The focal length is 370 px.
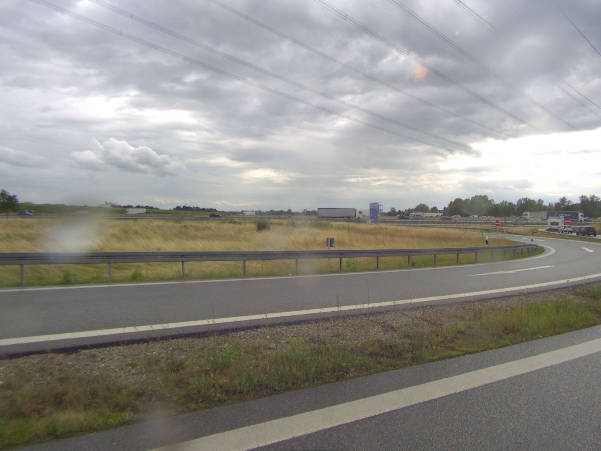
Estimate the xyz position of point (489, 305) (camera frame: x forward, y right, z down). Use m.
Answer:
(6.46, 3.39, 1.38)

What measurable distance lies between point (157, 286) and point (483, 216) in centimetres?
5304

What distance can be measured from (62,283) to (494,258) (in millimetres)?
18821

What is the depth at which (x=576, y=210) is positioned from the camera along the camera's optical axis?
4880 centimetres

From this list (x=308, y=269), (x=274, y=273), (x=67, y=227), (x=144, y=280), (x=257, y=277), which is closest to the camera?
(x=144, y=280)

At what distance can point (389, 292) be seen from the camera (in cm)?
793

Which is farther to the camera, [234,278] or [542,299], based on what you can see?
[234,278]

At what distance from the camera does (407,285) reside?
933 cm

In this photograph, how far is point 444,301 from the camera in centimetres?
759

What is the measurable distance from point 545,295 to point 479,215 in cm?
4972

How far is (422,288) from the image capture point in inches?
349

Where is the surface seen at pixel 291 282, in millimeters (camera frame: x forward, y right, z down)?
(9797, -225, 1438)

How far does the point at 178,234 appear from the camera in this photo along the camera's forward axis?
1285 inches

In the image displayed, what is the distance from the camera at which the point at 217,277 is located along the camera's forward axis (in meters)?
10.8

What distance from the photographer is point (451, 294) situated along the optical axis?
805 centimetres

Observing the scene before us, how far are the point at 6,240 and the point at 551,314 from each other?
2702cm

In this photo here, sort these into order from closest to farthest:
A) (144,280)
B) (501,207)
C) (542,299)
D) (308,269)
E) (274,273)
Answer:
(542,299) → (144,280) → (274,273) → (308,269) → (501,207)

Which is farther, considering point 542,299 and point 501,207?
point 501,207

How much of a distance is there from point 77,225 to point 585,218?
59.5 metres

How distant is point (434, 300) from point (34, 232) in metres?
27.9

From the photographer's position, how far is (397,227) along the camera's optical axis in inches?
2027

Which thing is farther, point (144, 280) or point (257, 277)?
point (257, 277)

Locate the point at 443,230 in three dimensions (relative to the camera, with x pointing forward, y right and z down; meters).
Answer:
(48.05, 18.93, 0.61)
